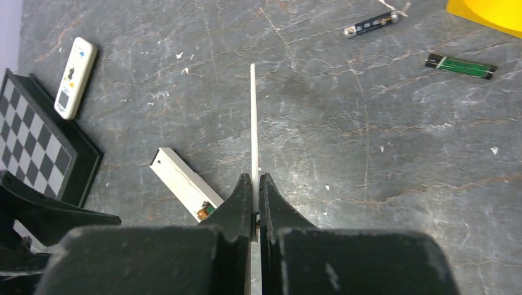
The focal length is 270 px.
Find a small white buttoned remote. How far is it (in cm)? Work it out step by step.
Location: (82, 55)
Edges: (62, 116), (87, 42)
Size in the image = sqrt((87 - 62)^2 + (116 - 42)^2) = 78 px
Physical size ≈ 12.8 cm
Distance from the camera = focal length * physical size / size in the image = 270 * 12.8 / 78 = 44.3 cm
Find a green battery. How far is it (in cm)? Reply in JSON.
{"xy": [437, 61], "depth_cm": 19.7}
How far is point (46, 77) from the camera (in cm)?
51.4
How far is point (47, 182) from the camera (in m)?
0.422
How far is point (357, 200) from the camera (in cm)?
22.9
